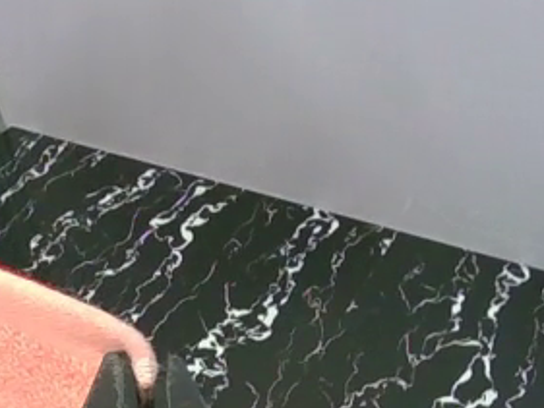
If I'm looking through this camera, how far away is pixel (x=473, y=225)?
roughly 83 cm
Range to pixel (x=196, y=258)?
roughly 85 cm
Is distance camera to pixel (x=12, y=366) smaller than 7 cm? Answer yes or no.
no
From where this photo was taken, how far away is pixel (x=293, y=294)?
roughly 80 cm
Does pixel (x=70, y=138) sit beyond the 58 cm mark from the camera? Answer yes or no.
yes
